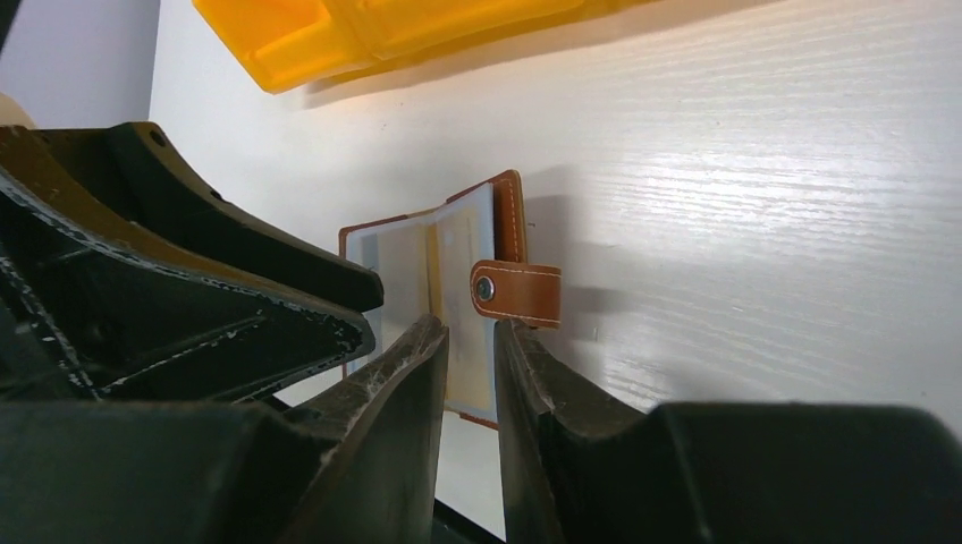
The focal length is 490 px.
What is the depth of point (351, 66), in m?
0.269
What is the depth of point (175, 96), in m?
0.528
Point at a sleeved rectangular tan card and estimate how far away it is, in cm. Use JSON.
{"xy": [446, 254], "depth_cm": 22.8}
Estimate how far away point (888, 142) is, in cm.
14.1
